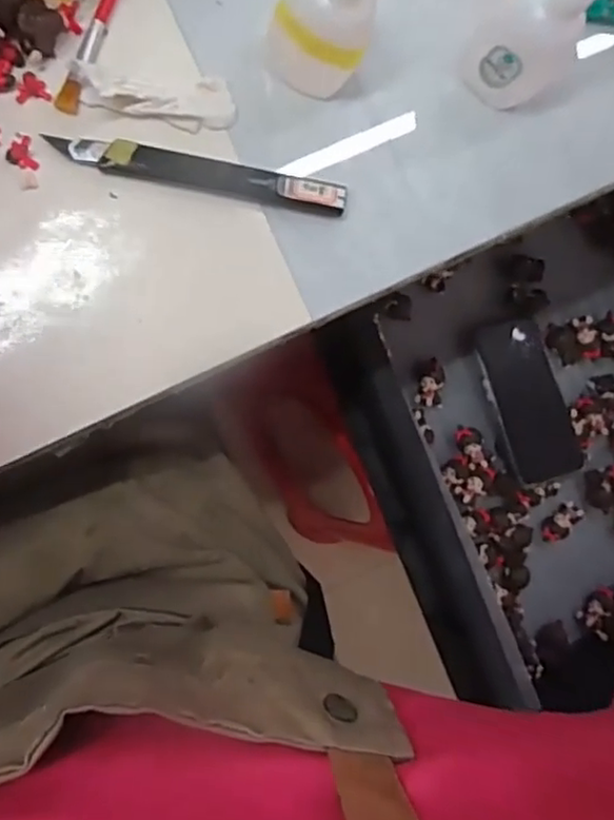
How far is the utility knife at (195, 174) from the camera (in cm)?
33.2
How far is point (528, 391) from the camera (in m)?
0.665
